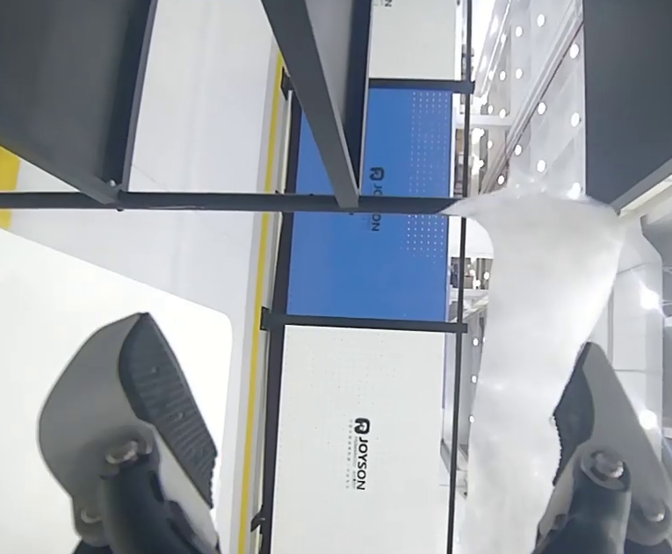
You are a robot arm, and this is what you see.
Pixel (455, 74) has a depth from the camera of 252.6 centimetres.
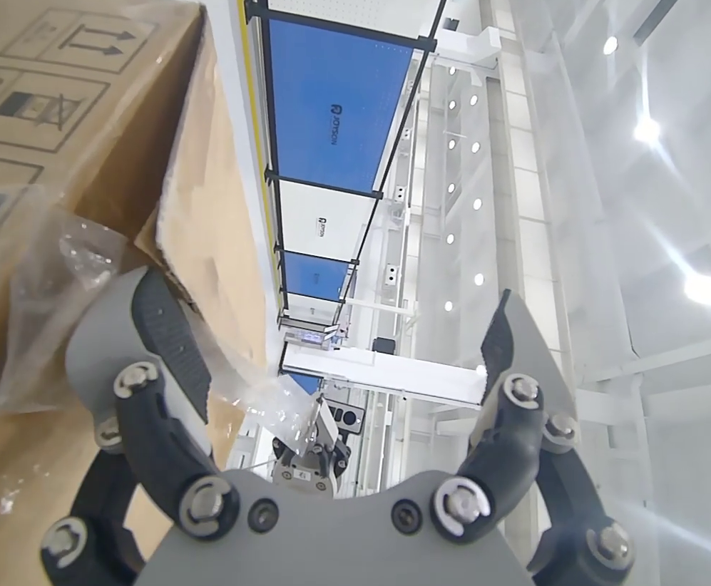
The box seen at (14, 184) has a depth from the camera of 8.1 centimetres.
